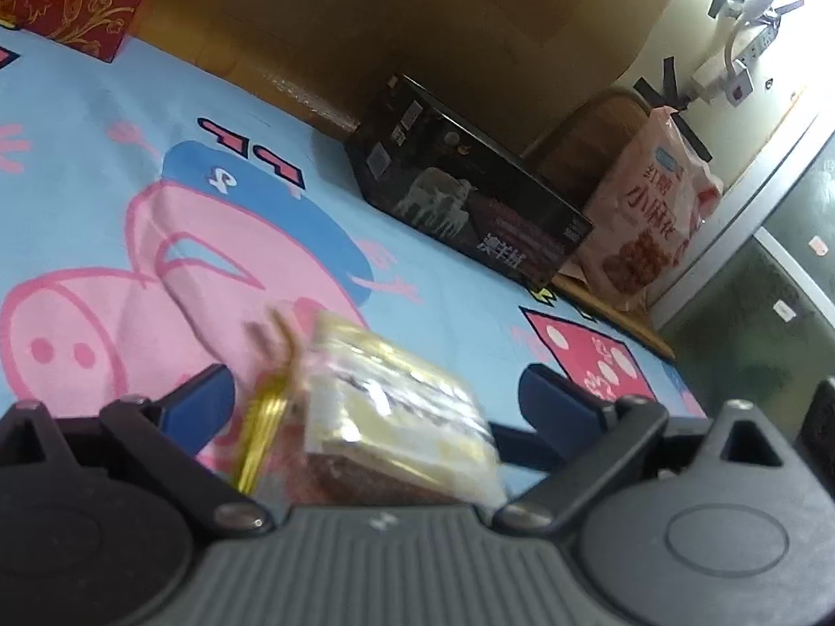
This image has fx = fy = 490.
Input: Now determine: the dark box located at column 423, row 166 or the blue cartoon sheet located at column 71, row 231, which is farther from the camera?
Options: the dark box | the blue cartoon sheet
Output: the dark box
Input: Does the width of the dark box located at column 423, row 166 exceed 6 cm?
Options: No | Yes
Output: Yes
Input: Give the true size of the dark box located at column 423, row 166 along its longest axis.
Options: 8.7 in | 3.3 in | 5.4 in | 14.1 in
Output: 8.7 in
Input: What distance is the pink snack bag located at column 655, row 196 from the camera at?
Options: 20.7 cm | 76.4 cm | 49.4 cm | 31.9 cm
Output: 49.4 cm
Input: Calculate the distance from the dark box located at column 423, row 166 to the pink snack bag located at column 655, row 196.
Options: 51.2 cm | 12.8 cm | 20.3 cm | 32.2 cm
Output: 32.2 cm
